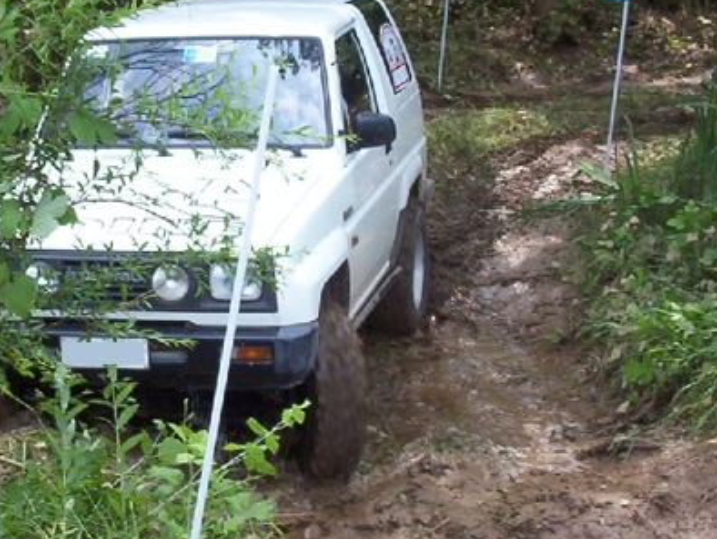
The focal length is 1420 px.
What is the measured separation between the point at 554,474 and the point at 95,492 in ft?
7.72

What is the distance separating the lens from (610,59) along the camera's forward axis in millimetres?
16258

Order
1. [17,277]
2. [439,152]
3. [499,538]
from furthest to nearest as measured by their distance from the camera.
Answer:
[439,152] → [499,538] → [17,277]

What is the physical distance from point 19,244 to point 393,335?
421cm

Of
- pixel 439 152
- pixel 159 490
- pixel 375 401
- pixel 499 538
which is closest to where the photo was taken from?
pixel 159 490

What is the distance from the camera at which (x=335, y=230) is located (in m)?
5.96

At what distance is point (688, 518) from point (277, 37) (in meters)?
2.71

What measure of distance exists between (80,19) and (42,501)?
59.8 inches

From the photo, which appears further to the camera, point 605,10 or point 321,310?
point 605,10

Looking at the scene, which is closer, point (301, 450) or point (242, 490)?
point (242, 490)

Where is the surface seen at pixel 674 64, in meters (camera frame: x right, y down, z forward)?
(3.55, -2.31, 16.29)

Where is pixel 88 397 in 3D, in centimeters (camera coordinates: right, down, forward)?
(-110, 52, 576)

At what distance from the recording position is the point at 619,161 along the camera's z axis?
10.1 metres

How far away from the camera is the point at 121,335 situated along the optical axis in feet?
13.2

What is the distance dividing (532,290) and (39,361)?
4.86 meters

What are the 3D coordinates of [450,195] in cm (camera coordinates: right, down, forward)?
(67, -54, 1051)

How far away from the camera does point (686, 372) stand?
251 inches

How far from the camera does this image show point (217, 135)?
3978 mm

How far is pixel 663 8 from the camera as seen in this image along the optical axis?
1810 cm

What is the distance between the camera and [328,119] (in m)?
6.28

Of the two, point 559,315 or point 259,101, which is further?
point 559,315

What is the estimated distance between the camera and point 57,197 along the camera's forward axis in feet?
11.9

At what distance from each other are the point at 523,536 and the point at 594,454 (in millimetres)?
935
